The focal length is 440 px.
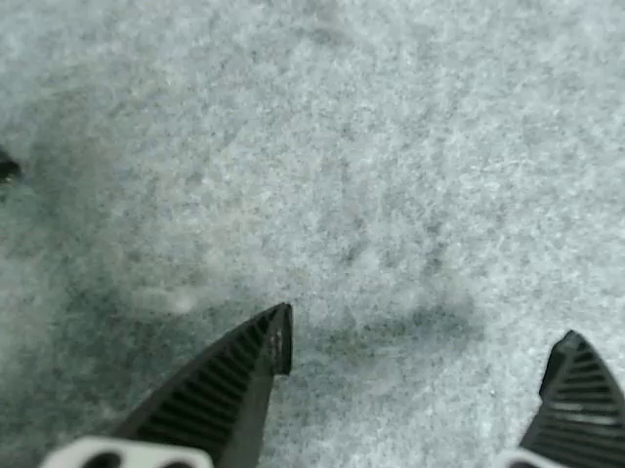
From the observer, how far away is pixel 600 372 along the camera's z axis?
0.09 meters

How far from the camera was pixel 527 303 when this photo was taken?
138 mm

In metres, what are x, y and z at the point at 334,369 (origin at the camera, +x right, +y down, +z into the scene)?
(0.003, 0.041, 0.135)

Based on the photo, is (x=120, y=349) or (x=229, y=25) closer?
(x=120, y=349)

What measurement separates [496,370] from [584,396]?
46mm

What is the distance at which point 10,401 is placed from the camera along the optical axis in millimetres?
133

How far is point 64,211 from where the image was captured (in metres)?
0.14

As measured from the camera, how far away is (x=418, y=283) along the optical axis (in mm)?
140

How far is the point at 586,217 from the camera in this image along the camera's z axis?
144 millimetres

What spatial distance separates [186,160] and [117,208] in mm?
27

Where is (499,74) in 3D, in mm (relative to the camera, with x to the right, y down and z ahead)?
(62, -56, 156)

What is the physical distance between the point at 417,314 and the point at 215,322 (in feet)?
0.21

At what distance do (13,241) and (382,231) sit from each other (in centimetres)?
11.9

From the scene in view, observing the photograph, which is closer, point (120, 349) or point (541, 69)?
point (120, 349)

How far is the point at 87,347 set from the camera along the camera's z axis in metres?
0.14

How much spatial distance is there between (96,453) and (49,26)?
0.15 meters

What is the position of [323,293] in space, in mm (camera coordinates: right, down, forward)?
(0, 19, 139)

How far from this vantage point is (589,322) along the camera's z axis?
0.14 metres

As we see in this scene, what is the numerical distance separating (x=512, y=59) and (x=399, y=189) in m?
0.06

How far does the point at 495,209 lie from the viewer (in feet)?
0.47
